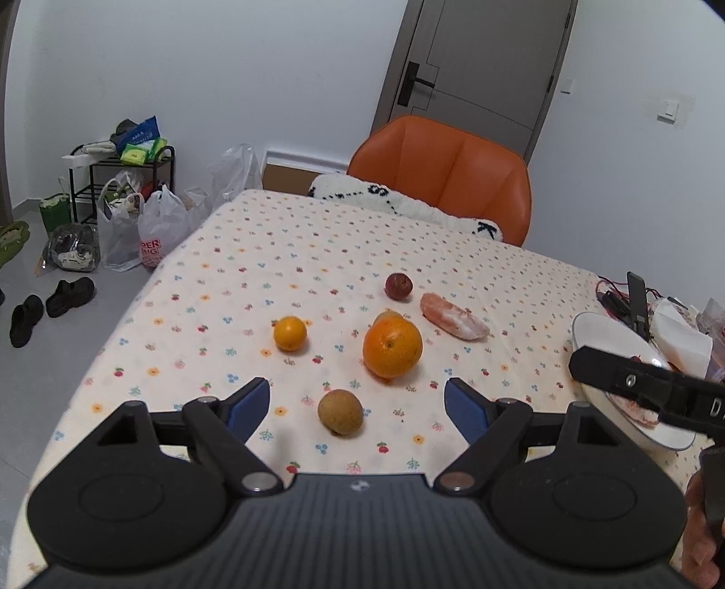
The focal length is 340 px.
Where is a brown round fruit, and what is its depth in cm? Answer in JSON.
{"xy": [398, 285], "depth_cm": 31.9}
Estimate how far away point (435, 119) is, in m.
1.49
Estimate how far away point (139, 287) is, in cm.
129.3
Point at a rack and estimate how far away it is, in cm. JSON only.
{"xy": [89, 193], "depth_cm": 148.6}
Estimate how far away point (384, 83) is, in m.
1.38
